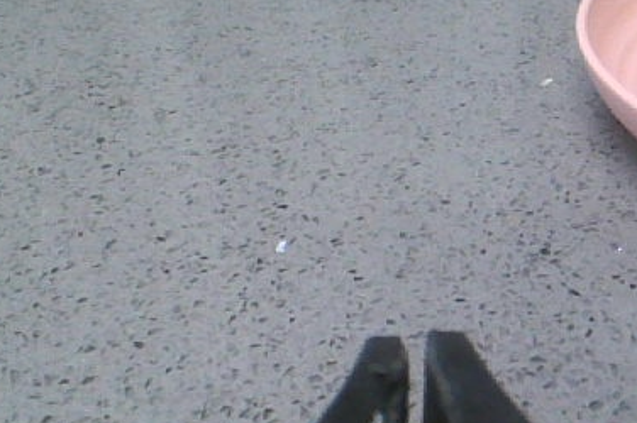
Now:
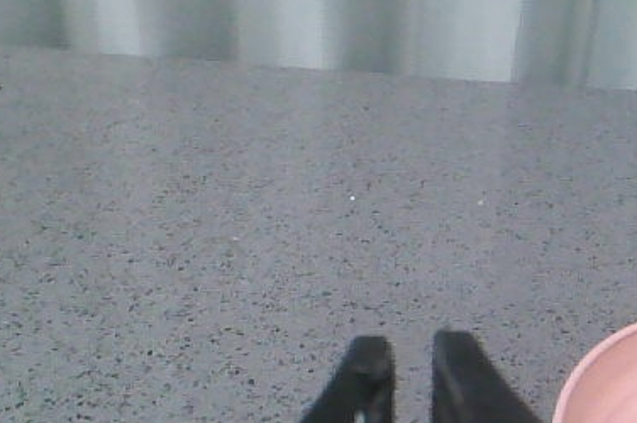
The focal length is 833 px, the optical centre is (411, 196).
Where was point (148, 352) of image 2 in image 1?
[154, 50]
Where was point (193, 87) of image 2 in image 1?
out of view
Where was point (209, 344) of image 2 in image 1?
[216, 40]
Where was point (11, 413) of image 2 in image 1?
[20, 99]
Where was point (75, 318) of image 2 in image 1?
[78, 34]
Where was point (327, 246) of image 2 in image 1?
out of view
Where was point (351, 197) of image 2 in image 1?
out of view
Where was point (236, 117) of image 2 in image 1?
out of view
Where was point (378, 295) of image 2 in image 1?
out of view
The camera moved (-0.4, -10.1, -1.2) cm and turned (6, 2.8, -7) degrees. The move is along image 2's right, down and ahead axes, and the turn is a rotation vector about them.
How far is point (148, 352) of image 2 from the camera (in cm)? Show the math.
Same point in image 1: (154, 50)
Lens distortion: small
With the camera's turn undone = (154, 50) rotated by (-6, -2.8, 7) degrees = (128, 104)
Disparity in y = 104 - 352 = -248 px
Pixels from centre = 104 - 196 = -92 px
Depth = (focal length * move down - pixels from centre * move ahead) / disparity = (833 * (-10.1) - (-92) * (-1.2)) / (-248) = (-8413.3 - 110.4) / (-248) = -8523.7 / (-248) = 34.4 cm
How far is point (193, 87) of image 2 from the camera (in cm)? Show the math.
Same point in image 1: out of view, so can't triangulate
Depth by eye ≈ 59.9 cm
